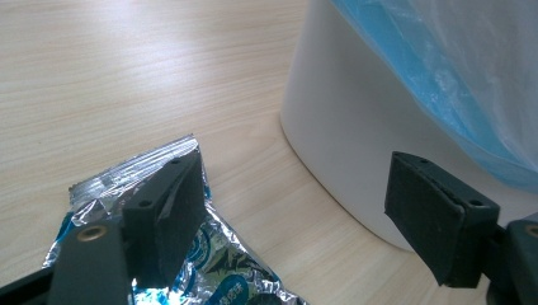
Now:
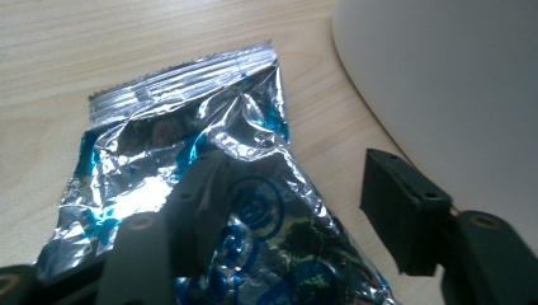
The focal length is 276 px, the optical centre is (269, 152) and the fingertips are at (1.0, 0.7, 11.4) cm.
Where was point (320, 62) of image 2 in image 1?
[274, 142]
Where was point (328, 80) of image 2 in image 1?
[279, 153]
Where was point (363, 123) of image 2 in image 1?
[305, 180]
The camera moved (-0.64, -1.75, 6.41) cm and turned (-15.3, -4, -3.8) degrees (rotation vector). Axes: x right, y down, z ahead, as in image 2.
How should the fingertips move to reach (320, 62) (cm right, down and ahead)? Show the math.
Match in image 1: (274, 142)
Lens distortion: small
With the camera's turn undone = (274, 142) rotated by (15.3, 4, 3.8) degrees = (297, 67)
Parallax in x = 297 - 320 = -23 px
Pixels from centre = 297 - 269 = 28 px
Depth = (focal length * move right - pixels from centre * move ahead) / parallax = (276 * (-0.64) - 28 * 6.41) / (-23) = (-176.64 - 179.48) / (-23) = -356.12 / (-23) = 15.5 cm
Right of the camera = (x - centre x) * depth / focal length = (320 - 269) * 15.5 / 276 = 2.9 cm
Down from the camera = (y - centre y) * depth / focal length = (62 - 152) * 15.5 / 276 = -5.1 cm
From the fingertips = (right, down, depth) - fingertips = (2.9, -5.1, 15.5) - (1.0, 0.7, 11.4) = (1.9, -5.8, 4.1) cm
Between the fingers? no
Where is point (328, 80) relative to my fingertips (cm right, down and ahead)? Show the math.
Match in image 1: (279, 153)
Lens distortion: small
With the camera's turn undone = (279, 153) rotated by (15.3, 4, 3.8) degrees = (302, 79)
Parallax in x = 302 - 328 = -26 px
Pixels from centre = 302 - 269 = 33 px
Depth = (focal length * move right - pixels from centre * move ahead) / parallax = (276 * (-0.64) - 33 * 6.41) / (-26) = (-176.64 - 211.53) / (-26) = -388.17 / (-26) = 14.9 cm
Right of the camera = (x - centre x) * depth / focal length = (328 - 269) * 14.9 / 276 = 3.2 cm
Down from the camera = (y - centre y) * depth / focal length = (80 - 152) * 14.9 / 276 = -3.9 cm
From the fingertips = (right, down, depth) - fingertips = (3.2, -3.9, 14.9) - (1.0, 0.7, 11.4) = (2.2, -4.6, 3.5) cm
Between the fingers? no
